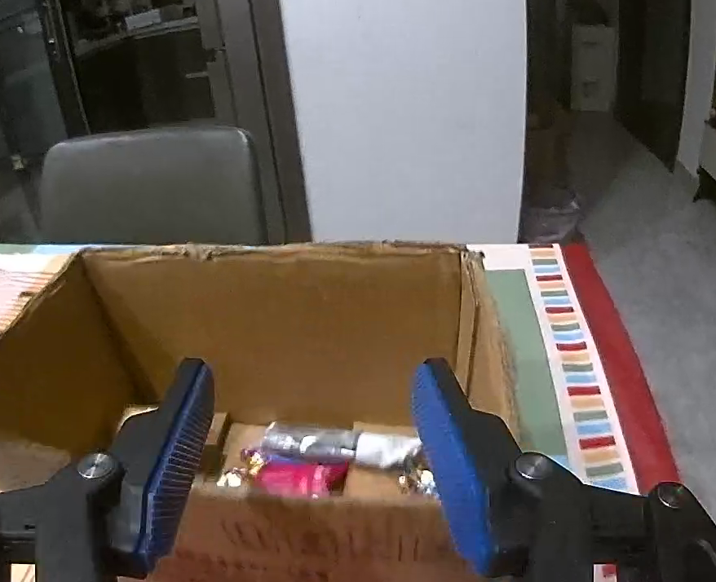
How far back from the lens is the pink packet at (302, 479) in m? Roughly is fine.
~0.3m
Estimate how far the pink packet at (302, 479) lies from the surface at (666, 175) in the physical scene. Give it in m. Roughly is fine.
~2.6m
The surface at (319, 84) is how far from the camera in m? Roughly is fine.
~1.2m
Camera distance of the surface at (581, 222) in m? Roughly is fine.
~1.9m
